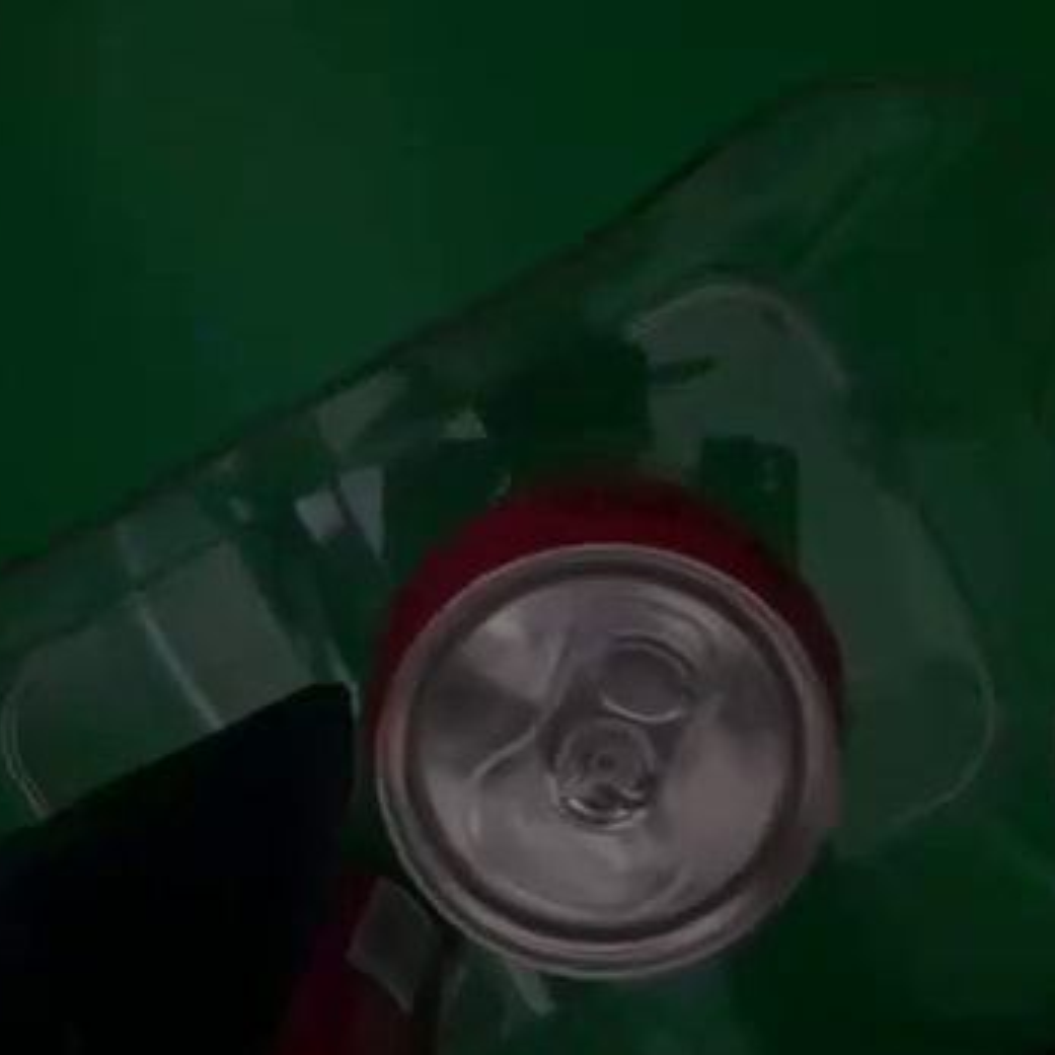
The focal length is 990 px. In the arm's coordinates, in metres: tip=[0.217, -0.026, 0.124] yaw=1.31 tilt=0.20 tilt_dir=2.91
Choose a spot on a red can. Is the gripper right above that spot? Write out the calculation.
Red can: at (606, 755)
Going straight down, the gripper lands at: (670, 662)
Error right in the picture: about -0.009 m
Error up in the picture: about -0.013 m
Picture right, in the arm's axes = (cos(yaw), sin(yaw)) = (cos(1.31), sin(1.31)) = (0.258, 0.966)
Picture up, in the arm's axes = (-sin(yaw), cos(yaw)) = (-0.966, 0.258)
Move = error right * picture right + error up * picture up = -0.009 * (0.258, 0.966) + (-0.013) * (-0.966, 0.258) = (0.010, -0.012) m
New position = tip + move = (0.217, -0.026) + (0.010, -0.012) = (0.227, -0.038) m
Length of the move = sqrt(0.010^2 + (-0.012)^2) = 0.016 m
Lined up (within 0.02 m)? 0.016 < 0.02, so yes
